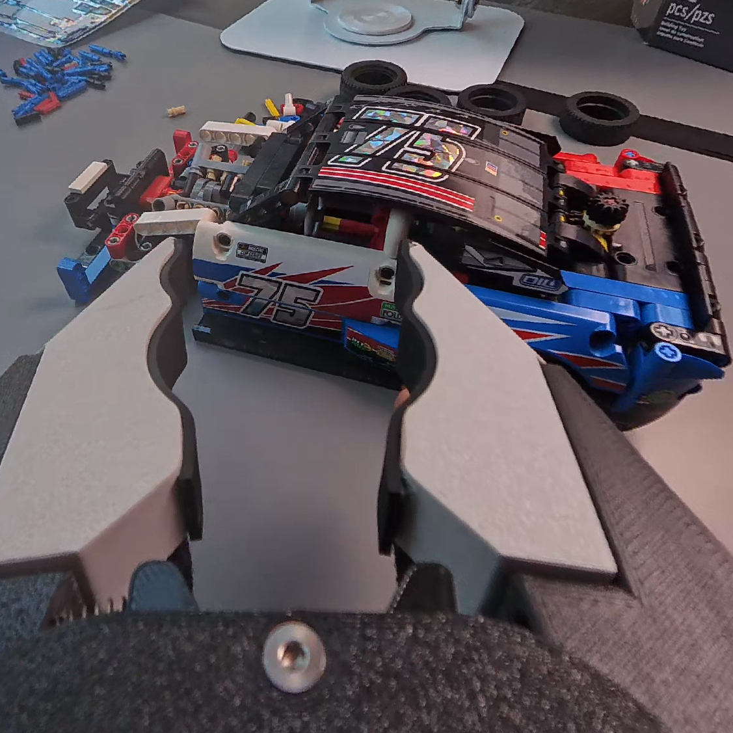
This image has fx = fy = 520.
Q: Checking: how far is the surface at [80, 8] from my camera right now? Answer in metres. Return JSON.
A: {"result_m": 0.40}
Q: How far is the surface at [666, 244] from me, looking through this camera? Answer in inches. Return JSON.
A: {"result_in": 8}
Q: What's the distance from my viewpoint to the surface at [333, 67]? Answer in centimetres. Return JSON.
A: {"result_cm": 36}
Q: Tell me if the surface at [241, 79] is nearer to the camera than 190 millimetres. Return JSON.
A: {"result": false}
